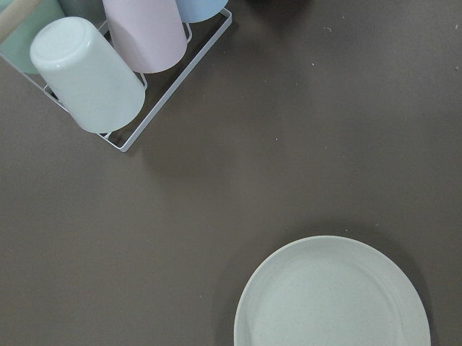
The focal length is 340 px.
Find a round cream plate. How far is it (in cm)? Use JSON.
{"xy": [332, 295], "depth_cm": 36.9}
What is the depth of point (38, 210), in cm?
40.3
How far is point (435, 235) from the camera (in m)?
0.38
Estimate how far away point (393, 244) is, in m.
0.38
